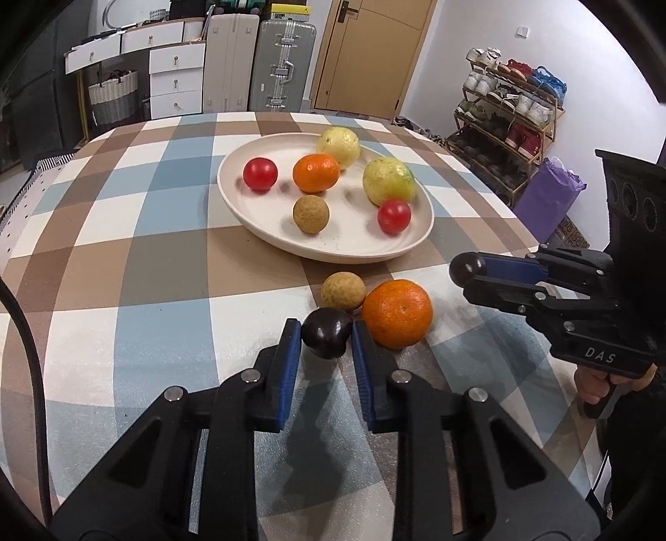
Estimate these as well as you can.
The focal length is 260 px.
**Compute the depth of the point at 240,98 in camera coordinates. [inches]**
53 in.

**From where the camera sits, does the point at 398,338 lie nearer than the point at 224,74? (Y/N)**
Y.

**The point at 388,121 or the point at 289,107: which one is farther away from the camera?**
The point at 388,121.

**i need the depth for the point at 274,326
[inches]**
6 in.

**Please tell me the depth of the point at 125,153 as seen from the camera. [inches]**
10 in.

**Estimate, in the real 3D scene, the distance from the point at 274,326 to the point at 388,121. [inches]**
106 in.

